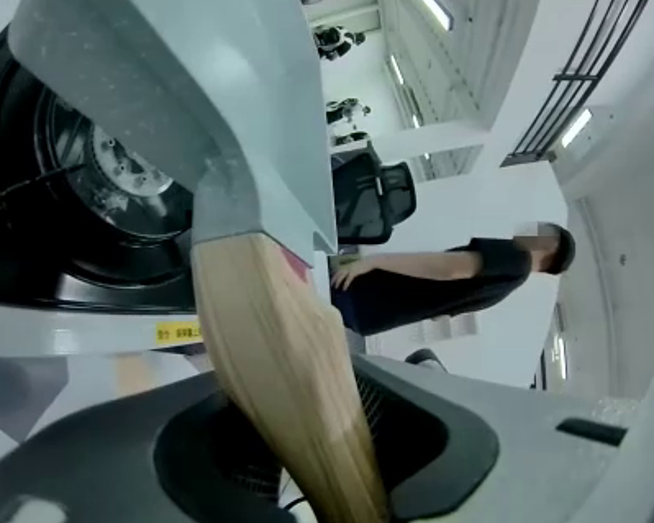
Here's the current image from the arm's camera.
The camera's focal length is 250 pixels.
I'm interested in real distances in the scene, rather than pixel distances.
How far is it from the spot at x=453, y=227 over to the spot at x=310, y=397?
The 3D distance between the spot at x=453, y=227 and the spot at x=310, y=397 comes to 10.8 ft.
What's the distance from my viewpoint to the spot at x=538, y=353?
The camera is separated from the spot at x=538, y=353 by 8.0 ft.
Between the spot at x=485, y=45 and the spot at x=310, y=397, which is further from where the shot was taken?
Of the spot at x=310, y=397 and the spot at x=485, y=45, the one farther from the camera is the spot at x=485, y=45.
